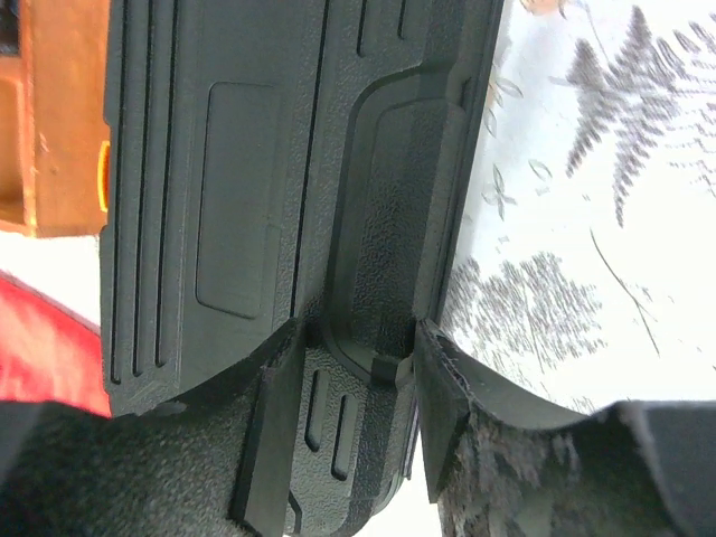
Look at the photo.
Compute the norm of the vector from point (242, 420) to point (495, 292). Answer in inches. 5.5 inches
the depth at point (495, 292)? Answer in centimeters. 18.7 centimeters
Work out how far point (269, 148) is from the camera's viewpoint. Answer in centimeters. 14.4 centimeters
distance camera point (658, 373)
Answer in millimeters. 167 millimeters
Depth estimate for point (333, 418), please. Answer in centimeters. 15.0 centimeters
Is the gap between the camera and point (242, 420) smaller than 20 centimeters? yep
